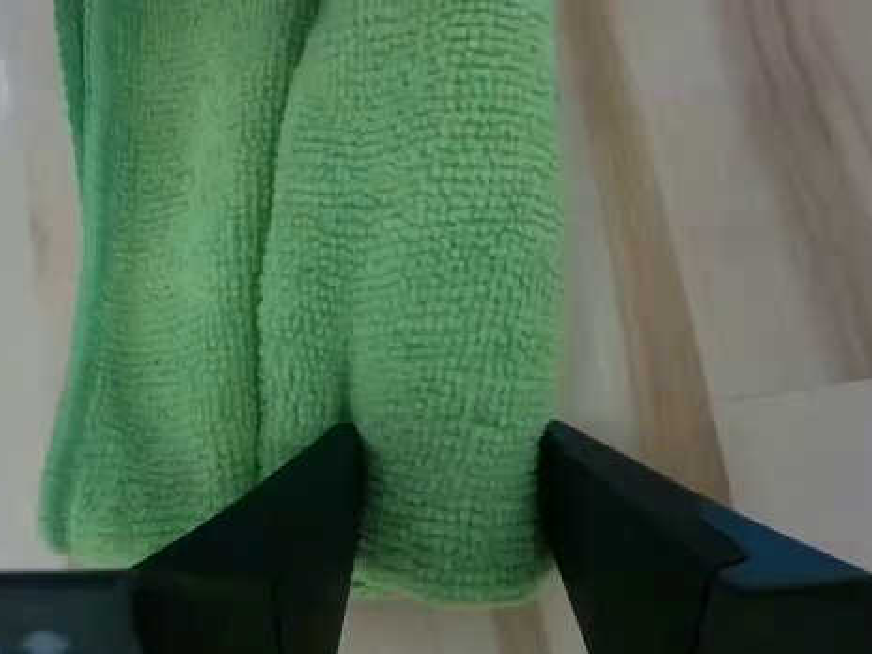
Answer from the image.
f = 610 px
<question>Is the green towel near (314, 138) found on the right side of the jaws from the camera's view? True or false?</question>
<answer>False.</answer>
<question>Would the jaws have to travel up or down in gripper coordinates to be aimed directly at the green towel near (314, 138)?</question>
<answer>Up.</answer>
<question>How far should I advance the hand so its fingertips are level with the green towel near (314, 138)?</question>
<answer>Around 0.8 inches.</answer>
